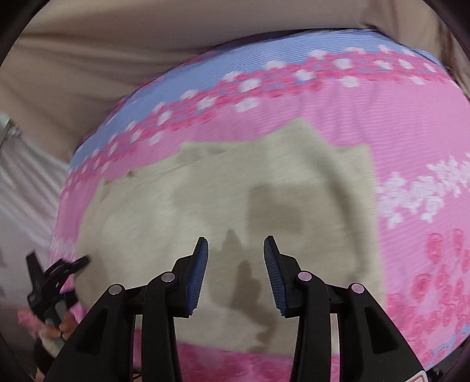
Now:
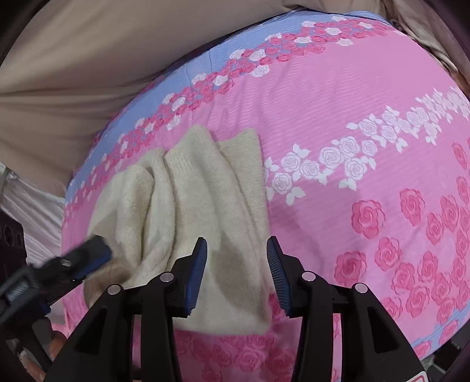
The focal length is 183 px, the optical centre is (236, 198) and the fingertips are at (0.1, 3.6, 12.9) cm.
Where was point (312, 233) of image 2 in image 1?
[404, 255]
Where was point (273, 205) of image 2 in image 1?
[380, 225]
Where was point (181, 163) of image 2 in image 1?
[284, 158]
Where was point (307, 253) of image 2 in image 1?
[398, 273]
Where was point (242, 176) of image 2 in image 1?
[360, 193]
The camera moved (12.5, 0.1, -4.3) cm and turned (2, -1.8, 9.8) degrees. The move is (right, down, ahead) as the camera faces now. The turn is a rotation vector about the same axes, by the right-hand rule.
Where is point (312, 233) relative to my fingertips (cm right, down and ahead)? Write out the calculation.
Same point in image 1: (404, 255)
Lens distortion: too large to triangulate
Estimated depth ≈ 16.7 cm
Right of the camera ≈ 7.5 cm
Down from the camera ≈ 3.4 cm
From the fingertips = (right, down, depth) − fingertips = (7.5, 3.4, 16.7) − (0.1, 3.6, 12.9) = (7.4, -0.2, 3.8) cm
If I closed now, would that point be between the fingertips? no
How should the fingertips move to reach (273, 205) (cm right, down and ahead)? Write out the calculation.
Same point in image 1: (380, 225)
Lens distortion: too large to triangulate
Estimated depth ≈ 19.1 cm
Right of the camera = (x − centre x) × depth / focal length = (273 − 236) × 19.1 / 183 = 3.9 cm
Down from the camera = (y − centre y) × depth / focal length = (205 − 198) × 19.1 / 183 = 0.7 cm
From the fingertips = (right, down, depth) − fingertips = (3.9, 0.7, 19.1) − (0.1, 3.6, 12.9) = (3.8, -2.9, 6.2) cm
If I closed now, would that point be between the fingertips? no
